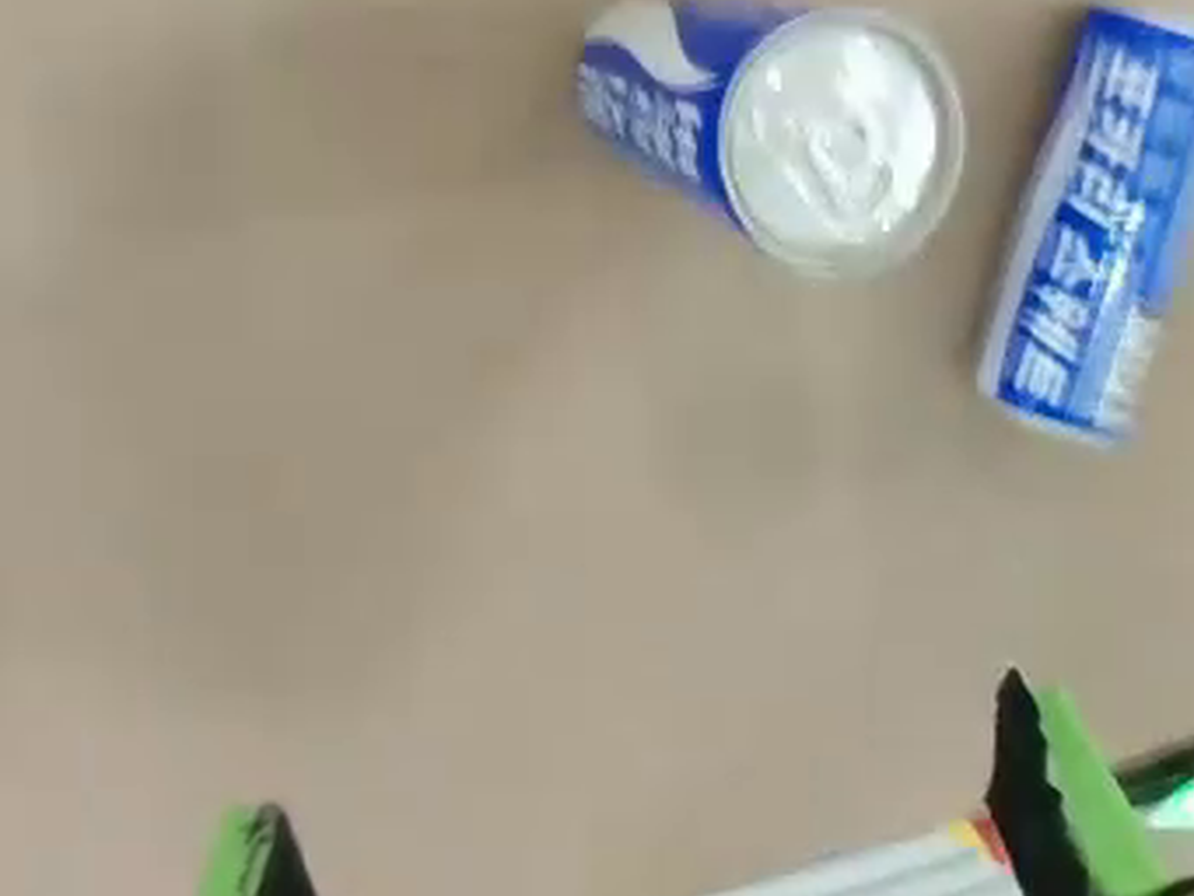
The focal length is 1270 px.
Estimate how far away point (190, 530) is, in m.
0.372
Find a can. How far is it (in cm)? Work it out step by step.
Position in the image: (807, 120)
Edge pixels: (761, 250), (776, 9)
Apparent size = √((776 − 761)² + (250 − 9)²) = 241 px
Real size ≈ 4.7 cm
Distance = focal length × real size / apparent size = 1270 × 4.7 / 241 = 24.8 cm
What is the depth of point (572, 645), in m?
0.417
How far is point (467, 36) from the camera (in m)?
0.339
